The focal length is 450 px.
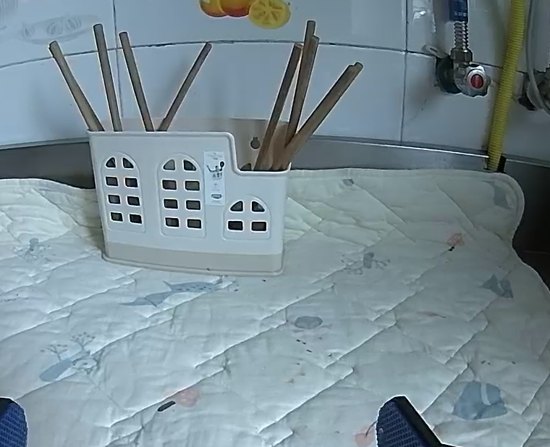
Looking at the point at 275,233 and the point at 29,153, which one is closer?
the point at 275,233

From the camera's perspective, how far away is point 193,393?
0.287 meters

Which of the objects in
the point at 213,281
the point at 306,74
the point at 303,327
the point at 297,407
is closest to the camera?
the point at 297,407

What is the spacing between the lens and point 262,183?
0.406 metres

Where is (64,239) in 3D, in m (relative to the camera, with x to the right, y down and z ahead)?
(-0.253, 0.015, 0.497)

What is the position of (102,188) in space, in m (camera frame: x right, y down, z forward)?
(-0.171, -0.038, 0.423)

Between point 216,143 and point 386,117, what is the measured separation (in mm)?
226

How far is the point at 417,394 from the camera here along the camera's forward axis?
0.293 meters

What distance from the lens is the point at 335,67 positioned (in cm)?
48.5

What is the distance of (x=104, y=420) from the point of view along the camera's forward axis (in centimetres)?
25.5

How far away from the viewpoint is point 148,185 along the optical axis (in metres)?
0.411

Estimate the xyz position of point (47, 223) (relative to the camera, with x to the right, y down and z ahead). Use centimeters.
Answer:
(-28.2, -0.5, 50.6)

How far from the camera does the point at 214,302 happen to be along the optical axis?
15.45 inches

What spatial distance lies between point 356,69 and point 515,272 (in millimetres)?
301

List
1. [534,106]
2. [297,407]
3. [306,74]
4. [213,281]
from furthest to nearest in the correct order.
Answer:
[534,106]
[213,281]
[306,74]
[297,407]

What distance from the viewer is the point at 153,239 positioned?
1.427 ft

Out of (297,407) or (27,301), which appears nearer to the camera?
(297,407)

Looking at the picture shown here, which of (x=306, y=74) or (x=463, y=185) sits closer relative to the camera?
(x=306, y=74)

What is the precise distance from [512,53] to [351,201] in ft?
0.893

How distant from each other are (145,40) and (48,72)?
12.9 cm

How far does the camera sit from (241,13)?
0.460 metres

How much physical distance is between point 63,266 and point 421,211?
1.349 feet

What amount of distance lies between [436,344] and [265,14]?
1.232ft
